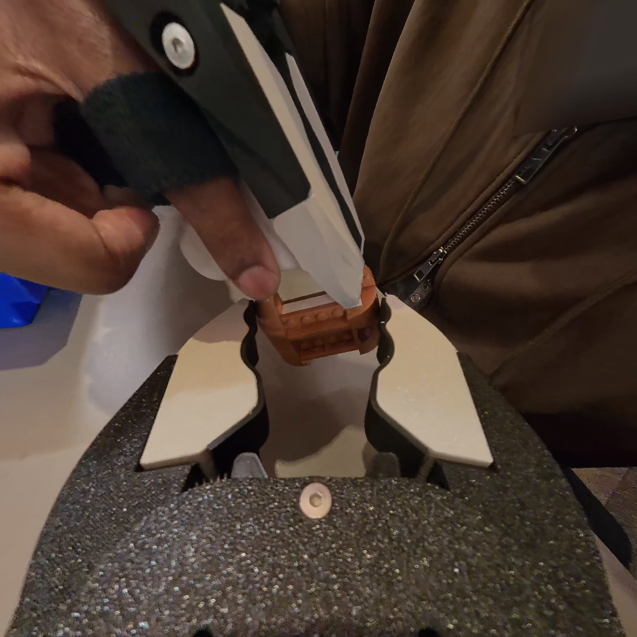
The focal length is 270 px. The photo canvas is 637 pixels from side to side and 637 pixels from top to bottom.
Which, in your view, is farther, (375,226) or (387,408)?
(375,226)

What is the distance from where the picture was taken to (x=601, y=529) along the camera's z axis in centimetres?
25.4

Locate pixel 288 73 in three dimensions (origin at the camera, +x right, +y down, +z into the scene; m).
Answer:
(-0.011, -0.086, 0.094)

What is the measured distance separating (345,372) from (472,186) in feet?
0.535

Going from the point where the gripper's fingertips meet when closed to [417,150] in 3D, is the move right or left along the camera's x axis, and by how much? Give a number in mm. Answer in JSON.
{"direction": "right", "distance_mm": 77}

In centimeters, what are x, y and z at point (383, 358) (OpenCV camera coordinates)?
(2.5, 1.5, 10.2)

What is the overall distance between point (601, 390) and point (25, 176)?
0.912 feet

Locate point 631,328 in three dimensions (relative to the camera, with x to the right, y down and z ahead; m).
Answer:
(0.166, 0.005, 0.142)

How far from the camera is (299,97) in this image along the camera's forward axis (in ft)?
0.317

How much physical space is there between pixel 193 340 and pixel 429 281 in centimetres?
20.7

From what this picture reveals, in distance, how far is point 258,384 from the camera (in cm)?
7.9

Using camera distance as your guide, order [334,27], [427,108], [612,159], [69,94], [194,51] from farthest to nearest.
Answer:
[334,27], [427,108], [612,159], [69,94], [194,51]

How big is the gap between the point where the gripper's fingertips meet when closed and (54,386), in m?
0.164

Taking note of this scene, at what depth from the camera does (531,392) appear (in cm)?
18.9

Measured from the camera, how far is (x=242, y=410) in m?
0.071

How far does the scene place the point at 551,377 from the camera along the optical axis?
176 mm

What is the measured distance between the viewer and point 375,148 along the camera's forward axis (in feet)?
0.735

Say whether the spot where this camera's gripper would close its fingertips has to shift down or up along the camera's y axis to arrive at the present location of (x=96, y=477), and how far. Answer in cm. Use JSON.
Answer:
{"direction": "down", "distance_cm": 4.4}

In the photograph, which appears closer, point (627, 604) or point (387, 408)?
point (387, 408)

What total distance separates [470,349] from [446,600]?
215 mm

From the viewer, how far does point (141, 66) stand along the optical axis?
0.057m

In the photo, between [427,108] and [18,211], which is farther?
[427,108]

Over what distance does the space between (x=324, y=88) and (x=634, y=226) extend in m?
0.263

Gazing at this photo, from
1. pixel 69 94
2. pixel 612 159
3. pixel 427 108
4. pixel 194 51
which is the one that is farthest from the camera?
pixel 427 108

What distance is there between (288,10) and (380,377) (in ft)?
0.974

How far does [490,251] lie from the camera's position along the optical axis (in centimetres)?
19.1

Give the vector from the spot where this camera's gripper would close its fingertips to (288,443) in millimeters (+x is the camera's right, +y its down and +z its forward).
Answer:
(-17, 86, 19)
